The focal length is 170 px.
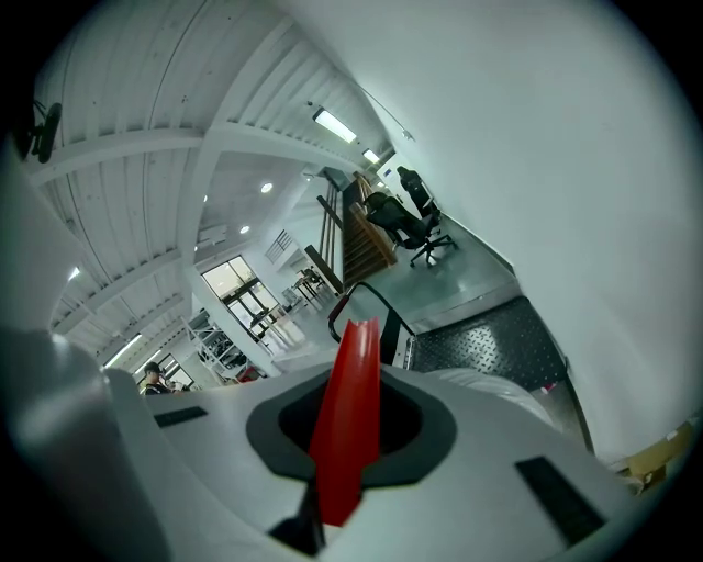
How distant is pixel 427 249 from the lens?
81.02 inches

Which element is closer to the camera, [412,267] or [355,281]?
[412,267]

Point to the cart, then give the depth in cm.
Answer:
[497, 341], 79.0 cm

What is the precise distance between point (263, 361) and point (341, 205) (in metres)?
5.945

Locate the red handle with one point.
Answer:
(349,412)

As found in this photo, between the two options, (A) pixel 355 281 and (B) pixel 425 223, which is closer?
(B) pixel 425 223

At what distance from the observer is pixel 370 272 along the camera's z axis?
11.611 feet

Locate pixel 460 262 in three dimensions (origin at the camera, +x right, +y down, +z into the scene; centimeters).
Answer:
(105.8, -22.9, 153.1)

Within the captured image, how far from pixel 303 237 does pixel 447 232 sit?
3.101m

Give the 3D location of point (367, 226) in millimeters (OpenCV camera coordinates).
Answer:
(191, -1061, 2906)

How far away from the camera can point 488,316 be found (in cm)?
96.7

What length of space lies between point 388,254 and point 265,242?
791.8cm

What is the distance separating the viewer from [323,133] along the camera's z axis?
7.679ft

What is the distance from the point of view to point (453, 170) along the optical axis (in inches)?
41.02

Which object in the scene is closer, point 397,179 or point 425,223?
point 425,223

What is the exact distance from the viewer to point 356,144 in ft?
10.863

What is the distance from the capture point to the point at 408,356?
115.8cm

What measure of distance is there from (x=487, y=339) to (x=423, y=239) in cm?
131.5

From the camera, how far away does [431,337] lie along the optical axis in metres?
1.196
